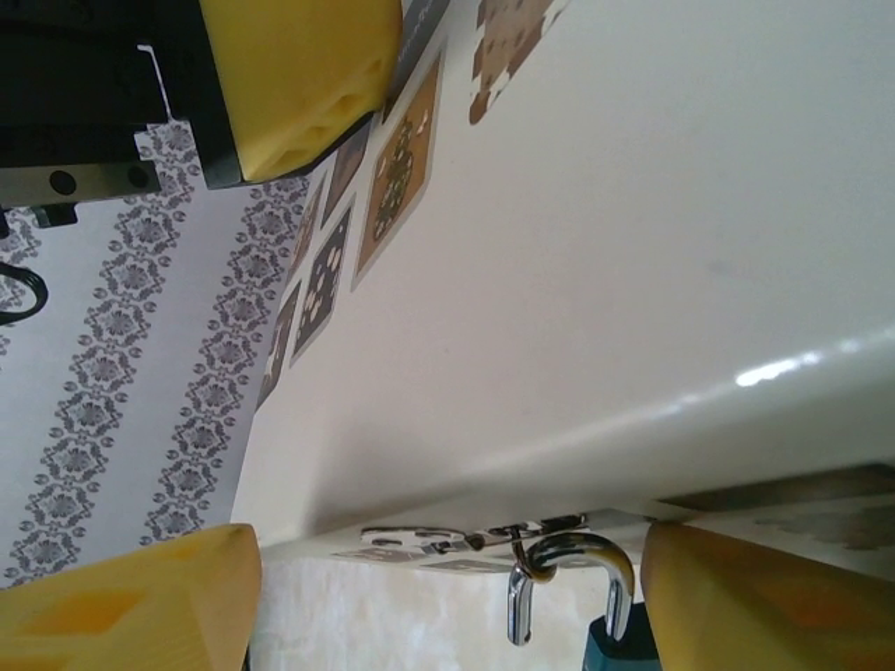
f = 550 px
Prompt: Should someone behind the camera, looking the same way, grab the small teal padlock located at (620,636) with their right or left hand to avoid reaching across their body?
Response: Right.

Prompt: With pixel x increasing to the right, is the small teal padlock located at (620,636)'s x-coordinate minus the image centre's x positive or negative?
Response: Positive.

